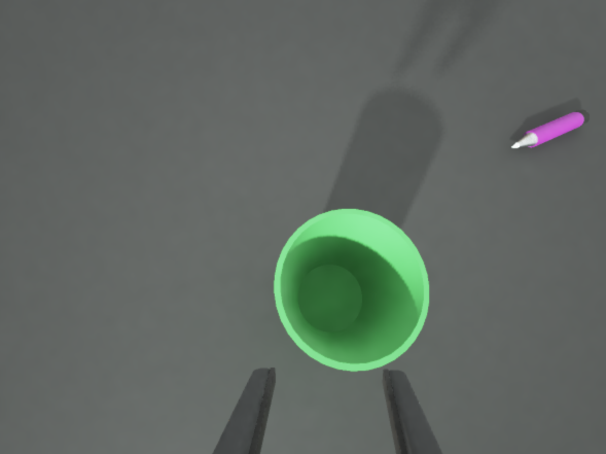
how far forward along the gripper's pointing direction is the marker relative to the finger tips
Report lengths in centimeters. Roughly 25.5 cm.
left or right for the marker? Right.
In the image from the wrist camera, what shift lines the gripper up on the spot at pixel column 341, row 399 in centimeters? Move 0.8 cm right and 11.6 cm down.
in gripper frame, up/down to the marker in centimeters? 6.9 cm up in the tool frame.
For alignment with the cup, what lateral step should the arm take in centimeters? Best guess: 1.7 cm right.
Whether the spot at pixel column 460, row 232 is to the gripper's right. Yep
